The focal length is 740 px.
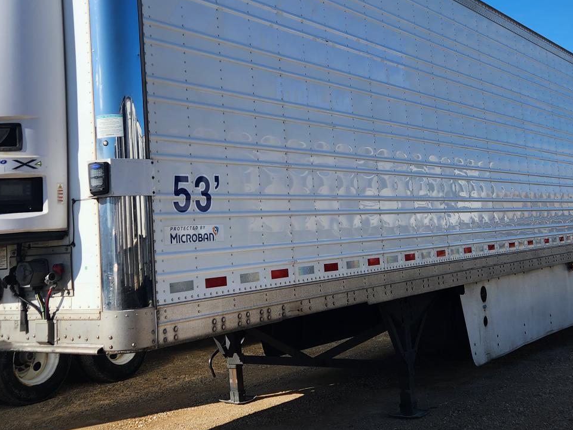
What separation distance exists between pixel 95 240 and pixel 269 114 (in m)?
1.52

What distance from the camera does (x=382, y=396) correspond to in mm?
7242

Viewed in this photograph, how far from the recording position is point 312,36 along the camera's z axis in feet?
17.2

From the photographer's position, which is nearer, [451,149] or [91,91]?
[91,91]

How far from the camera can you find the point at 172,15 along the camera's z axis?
4.08 metres

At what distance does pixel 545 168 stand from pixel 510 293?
1.84 m

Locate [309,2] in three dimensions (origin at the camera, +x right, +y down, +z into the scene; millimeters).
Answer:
(165, -1533, 5259)

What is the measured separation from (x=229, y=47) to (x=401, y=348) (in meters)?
3.13

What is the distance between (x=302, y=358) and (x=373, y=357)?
3669mm

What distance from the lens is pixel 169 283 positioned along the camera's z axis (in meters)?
3.85

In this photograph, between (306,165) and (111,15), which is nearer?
(111,15)

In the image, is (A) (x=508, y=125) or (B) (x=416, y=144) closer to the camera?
(B) (x=416, y=144)

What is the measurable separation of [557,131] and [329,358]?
5388 millimetres

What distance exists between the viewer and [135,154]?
12.3 feet

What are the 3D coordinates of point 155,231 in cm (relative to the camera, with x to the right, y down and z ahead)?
(-66, 8, 379)

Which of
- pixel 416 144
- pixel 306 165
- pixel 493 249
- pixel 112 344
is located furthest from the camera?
pixel 493 249

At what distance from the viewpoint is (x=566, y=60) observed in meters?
10.4

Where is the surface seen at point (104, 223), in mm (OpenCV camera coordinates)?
(-899, 41, 3708)

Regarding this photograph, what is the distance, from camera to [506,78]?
27.4 feet

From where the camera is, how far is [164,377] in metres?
8.60

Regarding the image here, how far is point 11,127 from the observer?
3.83 m

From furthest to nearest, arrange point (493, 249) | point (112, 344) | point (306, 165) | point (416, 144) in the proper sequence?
1. point (493, 249)
2. point (416, 144)
3. point (306, 165)
4. point (112, 344)

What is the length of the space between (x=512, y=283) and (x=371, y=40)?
3738mm
